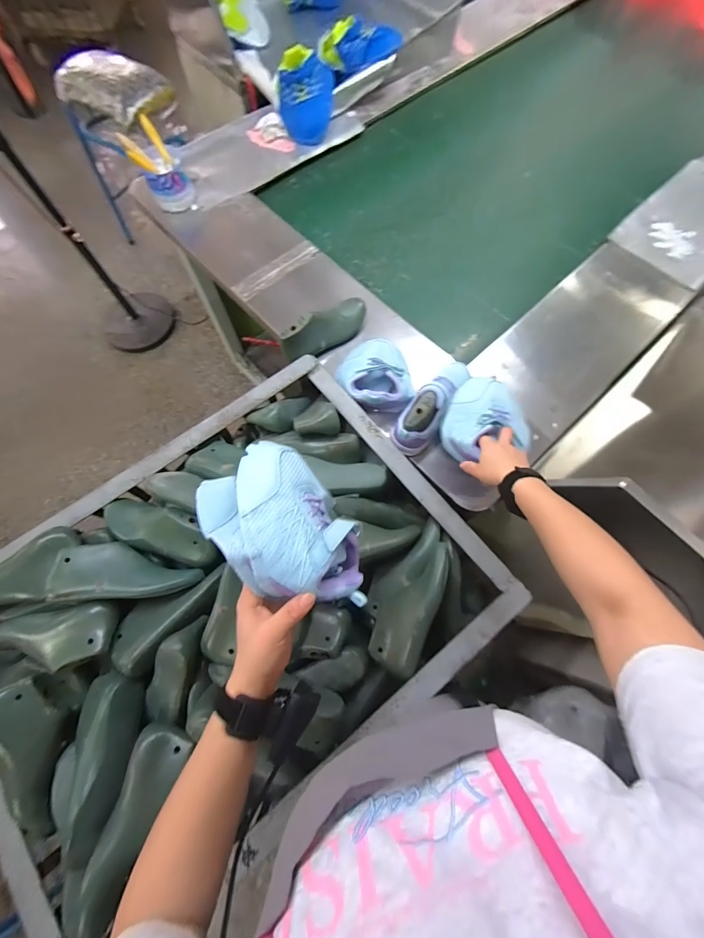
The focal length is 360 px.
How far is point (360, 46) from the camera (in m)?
1.006
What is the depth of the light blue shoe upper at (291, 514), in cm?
39.9
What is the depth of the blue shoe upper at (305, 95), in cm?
102.4
